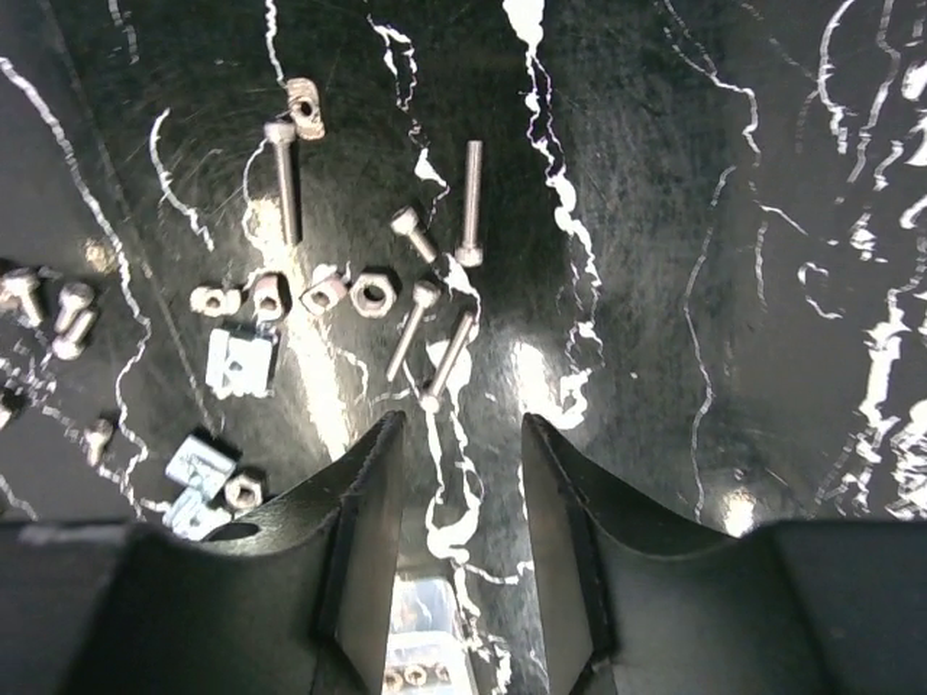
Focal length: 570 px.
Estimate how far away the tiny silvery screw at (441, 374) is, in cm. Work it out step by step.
Actual span ≈ 3.6 cm
Opposite edges: (426, 411), (468, 311)
Apparent span = √((468 - 426)² + (411 - 311)²) = 108 px
Distance from the camera = focal length × actual span / apparent span = 570 × 3.6 / 108 = 19.0 cm
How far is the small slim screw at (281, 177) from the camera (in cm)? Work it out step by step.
Actual span ≈ 3.4 cm
Opposite edges: (279, 122), (284, 242)
Apparent span = √((284 - 279)² + (242 - 122)²) = 120 px
Distance from the camera = focal length × actual span / apparent span = 570 × 3.4 / 120 = 16.1 cm
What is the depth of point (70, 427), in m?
0.200
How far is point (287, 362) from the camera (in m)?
0.190
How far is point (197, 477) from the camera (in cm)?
20.2
